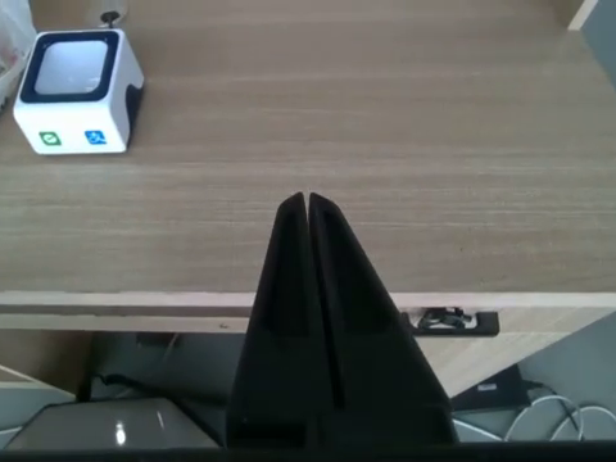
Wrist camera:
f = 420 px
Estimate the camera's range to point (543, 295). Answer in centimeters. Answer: About 36.4 cm
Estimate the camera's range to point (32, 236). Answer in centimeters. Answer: About 35.9 cm
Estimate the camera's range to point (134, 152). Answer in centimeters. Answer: About 41.2 cm
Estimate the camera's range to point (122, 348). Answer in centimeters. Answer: About 101.0 cm
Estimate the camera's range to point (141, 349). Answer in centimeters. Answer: About 101.1 cm
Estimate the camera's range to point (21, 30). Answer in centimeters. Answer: About 44.6 cm
